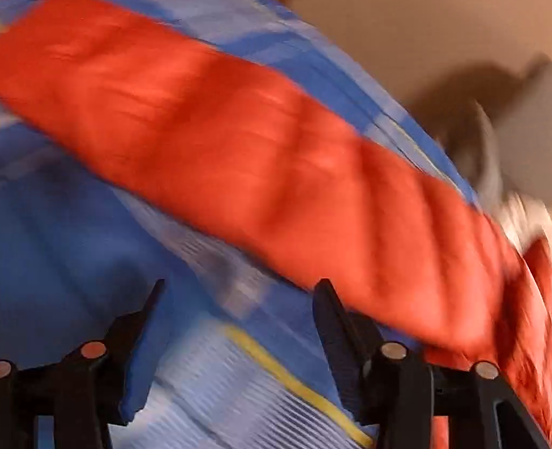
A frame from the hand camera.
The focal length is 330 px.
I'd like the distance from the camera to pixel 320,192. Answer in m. 0.187 m
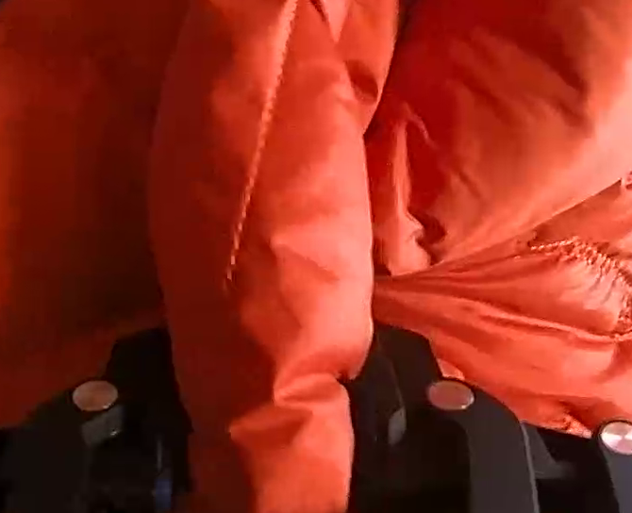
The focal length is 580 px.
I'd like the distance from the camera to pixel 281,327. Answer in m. 0.081 m
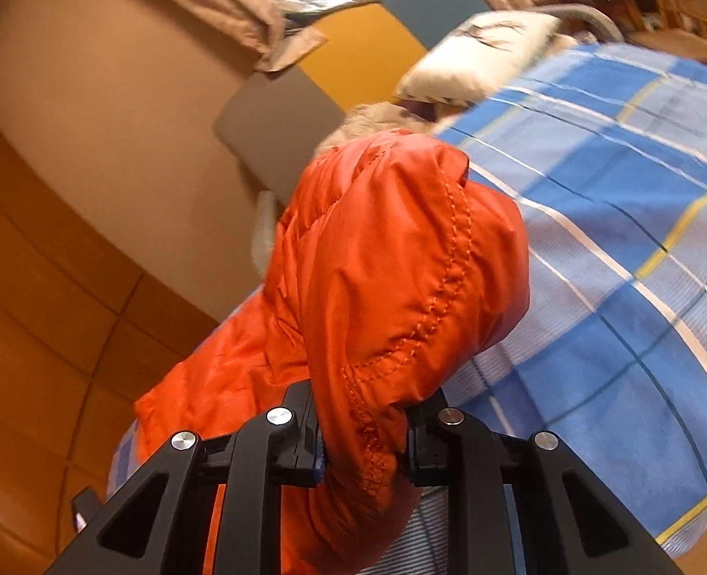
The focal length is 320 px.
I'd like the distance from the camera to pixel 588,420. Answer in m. 0.128 m
